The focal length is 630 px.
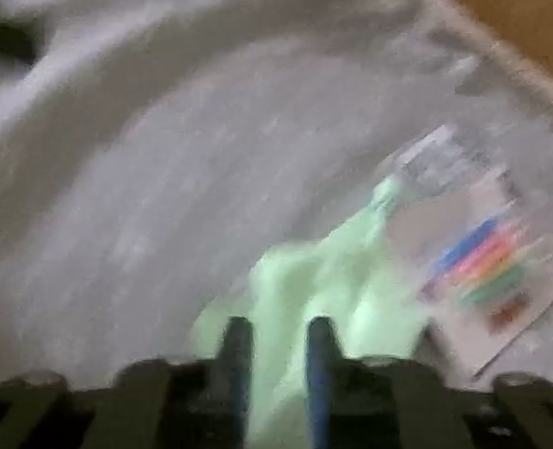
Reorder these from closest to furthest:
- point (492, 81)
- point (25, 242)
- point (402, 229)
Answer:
point (25, 242) < point (402, 229) < point (492, 81)

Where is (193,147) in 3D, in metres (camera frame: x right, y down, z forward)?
(-0.035, -0.032, 0.264)

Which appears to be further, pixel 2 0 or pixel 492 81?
pixel 492 81

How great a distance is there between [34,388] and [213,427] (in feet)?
0.085

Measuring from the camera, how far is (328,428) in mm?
88

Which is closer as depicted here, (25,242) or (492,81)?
(25,242)

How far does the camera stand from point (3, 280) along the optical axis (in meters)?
0.181

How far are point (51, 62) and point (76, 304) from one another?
12.9cm

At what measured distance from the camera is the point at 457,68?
0.409 meters

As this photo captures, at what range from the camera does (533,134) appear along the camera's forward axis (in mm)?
392

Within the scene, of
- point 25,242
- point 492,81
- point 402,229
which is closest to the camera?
point 25,242

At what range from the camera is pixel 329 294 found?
8.99 inches

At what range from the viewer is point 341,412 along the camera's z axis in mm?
88

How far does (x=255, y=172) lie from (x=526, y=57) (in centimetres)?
23.9

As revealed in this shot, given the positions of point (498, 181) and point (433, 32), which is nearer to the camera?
point (498, 181)

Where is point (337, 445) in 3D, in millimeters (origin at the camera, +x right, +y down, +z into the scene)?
(9, 33, 89)

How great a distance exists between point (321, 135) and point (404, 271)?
88 mm

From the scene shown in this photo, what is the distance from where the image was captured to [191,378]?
0.304 ft

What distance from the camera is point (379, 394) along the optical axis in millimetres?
91

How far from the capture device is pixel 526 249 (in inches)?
11.82

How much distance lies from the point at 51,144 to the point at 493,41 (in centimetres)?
30.1

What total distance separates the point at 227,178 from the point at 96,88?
6.8 cm

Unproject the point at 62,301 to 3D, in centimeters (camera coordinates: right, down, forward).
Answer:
(-6.6, 2.4, 18.6)
